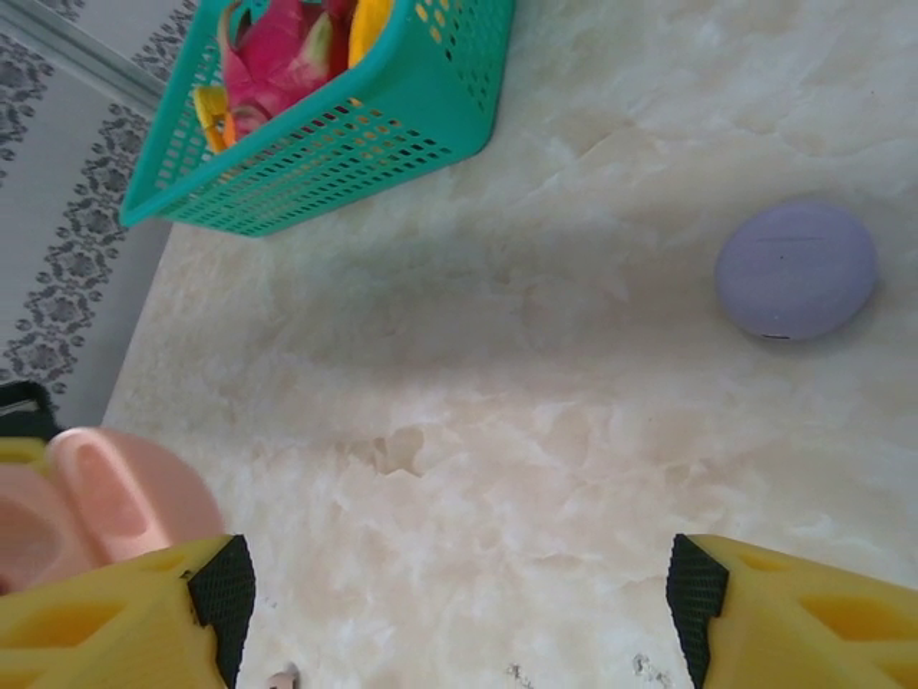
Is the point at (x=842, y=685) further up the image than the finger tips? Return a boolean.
false
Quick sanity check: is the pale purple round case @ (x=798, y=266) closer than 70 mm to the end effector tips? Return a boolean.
false
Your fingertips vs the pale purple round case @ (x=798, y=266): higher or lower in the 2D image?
lower
